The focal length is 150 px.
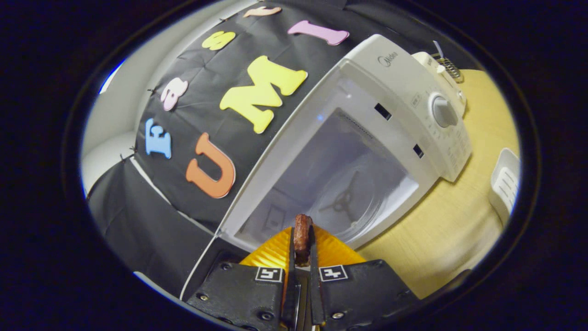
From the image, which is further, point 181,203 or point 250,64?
point 181,203

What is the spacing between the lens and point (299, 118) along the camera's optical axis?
128mm

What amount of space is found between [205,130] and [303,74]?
0.539 metres

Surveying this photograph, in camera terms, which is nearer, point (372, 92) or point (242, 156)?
point (372, 92)

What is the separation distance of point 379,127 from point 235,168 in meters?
0.634

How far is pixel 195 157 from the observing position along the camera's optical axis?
635mm

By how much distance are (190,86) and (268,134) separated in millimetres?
606

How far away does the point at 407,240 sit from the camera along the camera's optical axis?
15.6cm

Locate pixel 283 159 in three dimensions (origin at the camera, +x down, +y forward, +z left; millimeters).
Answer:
(-11, 147, 13)

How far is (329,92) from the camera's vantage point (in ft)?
0.378

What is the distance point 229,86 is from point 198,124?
0.267 meters

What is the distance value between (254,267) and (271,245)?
1.41 inches

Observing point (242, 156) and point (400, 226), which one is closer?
point (400, 226)

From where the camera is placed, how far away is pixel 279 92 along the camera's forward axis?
0.544 meters

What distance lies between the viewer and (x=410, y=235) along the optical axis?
6.17 inches

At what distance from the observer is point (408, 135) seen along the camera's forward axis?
128mm

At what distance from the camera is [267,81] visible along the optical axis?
53.0 cm

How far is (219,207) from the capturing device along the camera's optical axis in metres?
0.710

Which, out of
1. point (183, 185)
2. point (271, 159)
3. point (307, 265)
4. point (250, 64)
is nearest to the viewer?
point (307, 265)

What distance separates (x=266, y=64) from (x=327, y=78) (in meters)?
0.619

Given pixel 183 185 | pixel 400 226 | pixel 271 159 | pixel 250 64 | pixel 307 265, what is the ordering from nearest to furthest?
1. pixel 307 265
2. pixel 271 159
3. pixel 400 226
4. pixel 250 64
5. pixel 183 185

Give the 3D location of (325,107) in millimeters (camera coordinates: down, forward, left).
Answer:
(-64, 123, -27)

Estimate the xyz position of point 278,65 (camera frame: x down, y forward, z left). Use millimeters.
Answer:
(-526, 496, 78)
